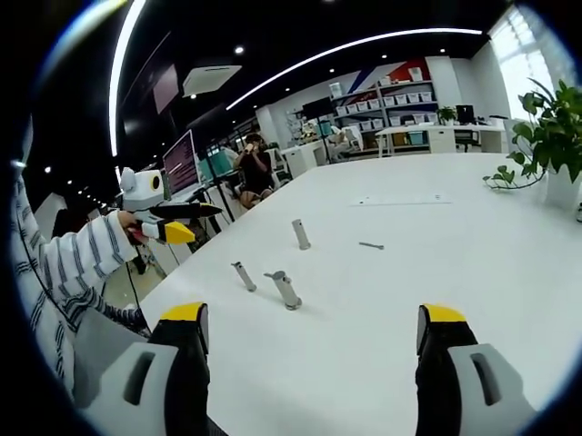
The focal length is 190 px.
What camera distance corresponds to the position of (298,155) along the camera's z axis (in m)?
3.476

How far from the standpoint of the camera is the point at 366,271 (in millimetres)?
298

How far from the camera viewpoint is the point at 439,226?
1.056ft

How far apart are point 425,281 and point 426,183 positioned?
0.407 metres

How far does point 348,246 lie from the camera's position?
372mm

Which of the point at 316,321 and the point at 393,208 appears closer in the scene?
the point at 316,321

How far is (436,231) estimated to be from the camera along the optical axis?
0.315 meters

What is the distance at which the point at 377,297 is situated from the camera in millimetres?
244

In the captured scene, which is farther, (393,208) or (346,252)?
(393,208)

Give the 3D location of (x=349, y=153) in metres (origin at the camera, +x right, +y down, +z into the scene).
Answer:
(1.024, -1.546, 4.026)

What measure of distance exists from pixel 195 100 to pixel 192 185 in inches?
158.84

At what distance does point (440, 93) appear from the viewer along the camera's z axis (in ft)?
9.676

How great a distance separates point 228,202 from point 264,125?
4.572 metres

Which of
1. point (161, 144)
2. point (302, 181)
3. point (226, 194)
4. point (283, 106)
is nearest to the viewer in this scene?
point (302, 181)

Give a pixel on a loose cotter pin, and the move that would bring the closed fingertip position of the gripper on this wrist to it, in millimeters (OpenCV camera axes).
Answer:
(369, 246), offset (122, -16, 226)

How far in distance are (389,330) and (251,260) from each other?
338 millimetres

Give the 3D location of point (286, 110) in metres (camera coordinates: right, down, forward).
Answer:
(-0.543, -3.648, 5.513)

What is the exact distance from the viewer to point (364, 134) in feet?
15.475
